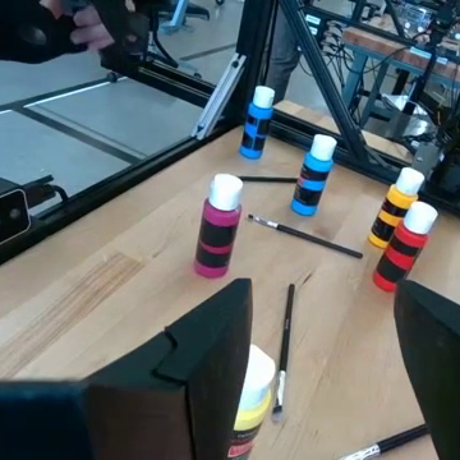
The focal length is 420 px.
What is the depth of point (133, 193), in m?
0.476
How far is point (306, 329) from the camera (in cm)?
37.7
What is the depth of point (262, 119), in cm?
58.1
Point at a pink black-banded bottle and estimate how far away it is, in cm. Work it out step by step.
Pixel: (221, 206)
Opposite edges: (202, 223), (237, 229)
Size in the image = sqrt((237 - 202)^2 + (229 - 223)^2) = 36 px
True size: about 3.1 cm
Distance from the camera = focal length * true size / size in the image = 420 * 3.1 / 36 = 36.2 cm
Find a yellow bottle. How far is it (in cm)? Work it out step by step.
Pixel: (403, 192)
Opposite edges: (372, 242), (416, 172)
Size in the image = sqrt((416 - 372)^2 + (242 - 172)^2) = 83 px
True size: about 10.0 cm
Distance from the camera = focal length * true size / size in the image = 420 * 10.0 / 83 = 50.6 cm
